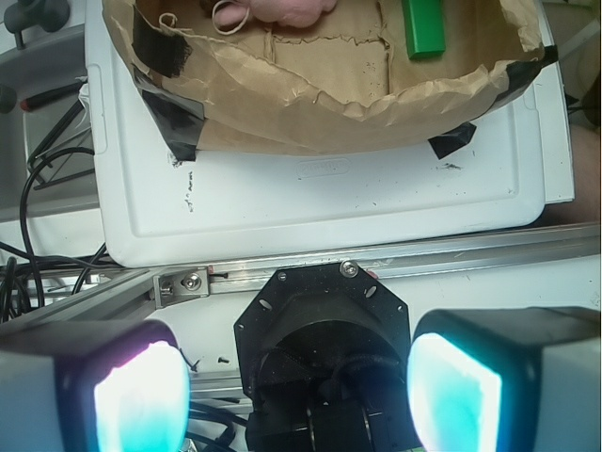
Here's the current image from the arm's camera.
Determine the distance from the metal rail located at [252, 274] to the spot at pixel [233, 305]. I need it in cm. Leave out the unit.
3.8
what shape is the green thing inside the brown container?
it's a rectangular block shape.
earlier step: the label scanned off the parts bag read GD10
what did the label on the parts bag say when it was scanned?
the label read GD10.
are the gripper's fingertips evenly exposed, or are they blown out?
they're blown out, with bright white and cyan glare on both of them.
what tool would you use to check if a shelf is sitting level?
a spirit level
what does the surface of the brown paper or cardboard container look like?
it looks creased and wrinkled, with a ragged edge.
